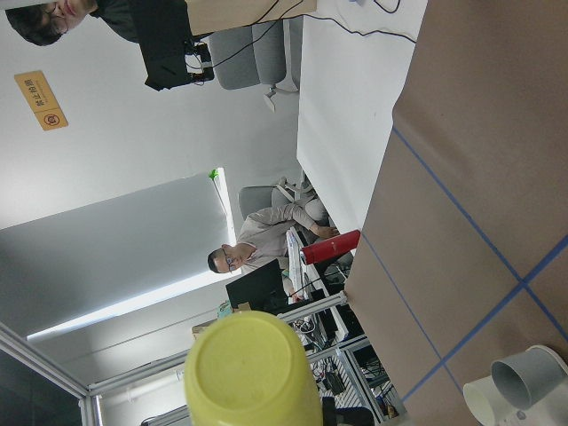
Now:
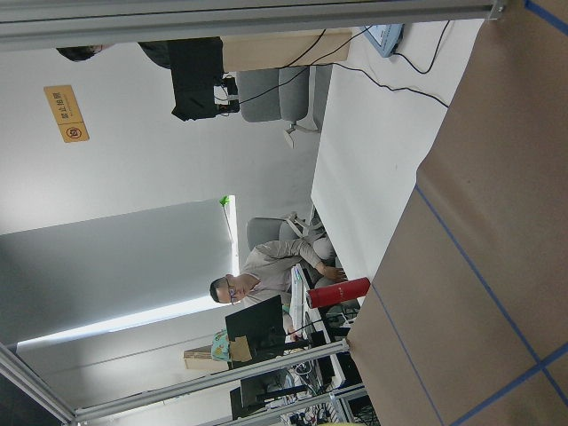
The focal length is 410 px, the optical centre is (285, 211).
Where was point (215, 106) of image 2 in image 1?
[188, 74]
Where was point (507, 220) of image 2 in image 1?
[480, 147]
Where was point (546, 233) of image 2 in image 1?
[517, 154]
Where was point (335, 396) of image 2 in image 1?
[340, 348]
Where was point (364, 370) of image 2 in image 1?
[363, 318]
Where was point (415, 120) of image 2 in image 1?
[388, 63]
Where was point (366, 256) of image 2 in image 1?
[354, 208]
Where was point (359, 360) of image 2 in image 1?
[358, 310]
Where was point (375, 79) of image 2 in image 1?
[346, 26]
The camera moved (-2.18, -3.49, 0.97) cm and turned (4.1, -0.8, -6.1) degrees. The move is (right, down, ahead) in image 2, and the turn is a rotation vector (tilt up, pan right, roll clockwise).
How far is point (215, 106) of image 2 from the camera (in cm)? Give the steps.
Same point in image 1: (188, 74)
Lens distortion: small
With the camera's turn undone = (188, 74) rotated by (-4.1, 0.8, 6.1) degrees = (209, 97)
Parallax in y = 97 - 106 = -9 px, too small to triangulate
Depth by eye: about 129.9 cm
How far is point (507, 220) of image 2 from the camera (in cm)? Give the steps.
Same point in image 1: (480, 147)
Lens distortion: small
With the camera's turn undone = (480, 147) rotated by (-4.1, 0.8, 6.1) degrees = (490, 198)
Parallax in y = 198 - 220 = -22 px
Pixels from centre = 198 - 211 = -13 px
Depth = (focal length * move down - pixels from centre * move ahead) / parallax = (410 * (-3.49) - (-13) * 0.97) / (-22) = (-1430.9 - (-12.61)) / (-22) = -1418.29 / (-22) = 64.5 cm
